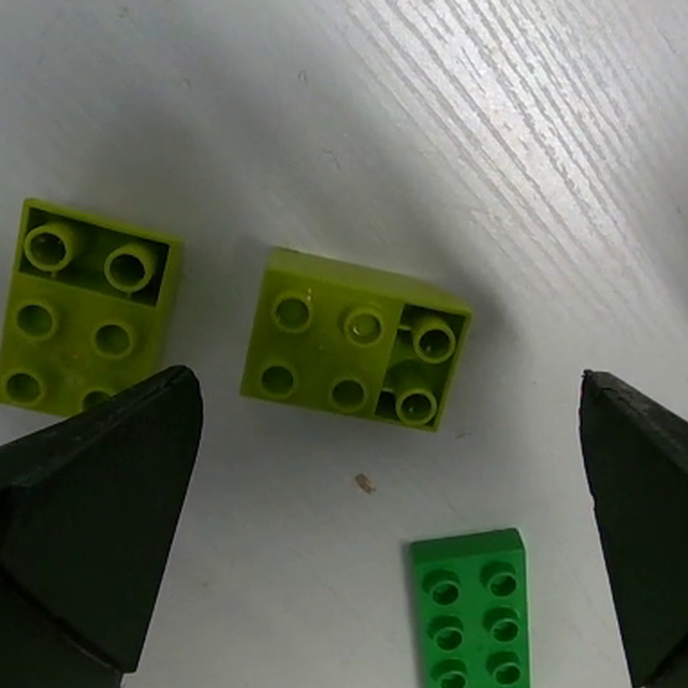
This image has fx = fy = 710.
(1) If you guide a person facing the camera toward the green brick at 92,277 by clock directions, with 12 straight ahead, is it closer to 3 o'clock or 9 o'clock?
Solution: 3 o'clock
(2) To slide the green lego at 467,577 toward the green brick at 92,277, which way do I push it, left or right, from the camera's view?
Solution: left
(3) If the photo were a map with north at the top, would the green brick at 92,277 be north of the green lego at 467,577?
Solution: yes
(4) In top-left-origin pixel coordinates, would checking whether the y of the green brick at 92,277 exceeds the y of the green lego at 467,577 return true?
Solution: no
